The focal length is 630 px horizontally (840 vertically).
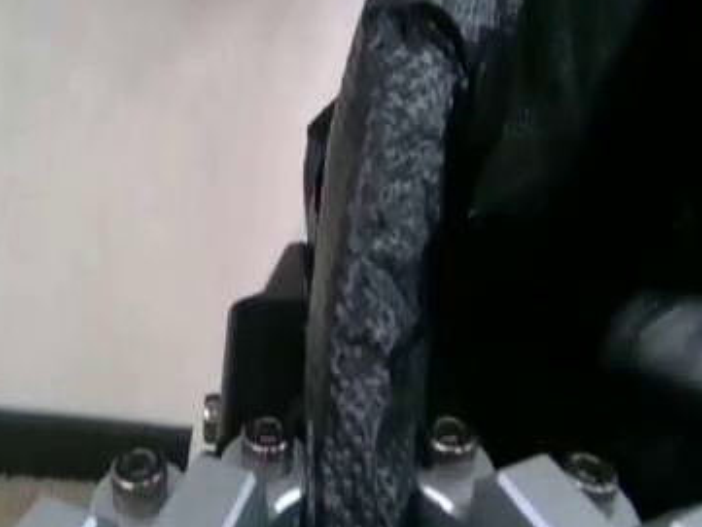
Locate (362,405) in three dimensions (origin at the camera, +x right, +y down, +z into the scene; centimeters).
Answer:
(0.1, 1.5, 8.9)

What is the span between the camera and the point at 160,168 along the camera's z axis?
1.471ft

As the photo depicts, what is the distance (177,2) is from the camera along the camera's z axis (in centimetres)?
40.5

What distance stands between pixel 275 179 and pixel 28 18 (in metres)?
0.199

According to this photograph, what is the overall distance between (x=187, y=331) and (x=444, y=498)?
1.499 ft

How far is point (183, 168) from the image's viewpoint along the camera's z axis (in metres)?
0.456

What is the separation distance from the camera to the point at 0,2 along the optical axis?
0.357 metres

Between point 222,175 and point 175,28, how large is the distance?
9.4 centimetres

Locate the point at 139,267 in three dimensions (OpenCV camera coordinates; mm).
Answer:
(-165, 2, 475)

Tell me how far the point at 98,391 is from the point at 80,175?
6.11 inches

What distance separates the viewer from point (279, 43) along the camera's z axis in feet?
1.470

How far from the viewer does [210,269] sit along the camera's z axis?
50.6 cm

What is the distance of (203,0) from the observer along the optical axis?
1.350 feet

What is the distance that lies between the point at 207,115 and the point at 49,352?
0.627ft

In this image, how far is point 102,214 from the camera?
44.3 centimetres

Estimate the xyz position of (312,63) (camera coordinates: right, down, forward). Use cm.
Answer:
(-3.0, -11.0, 46.5)

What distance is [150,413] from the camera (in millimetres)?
544
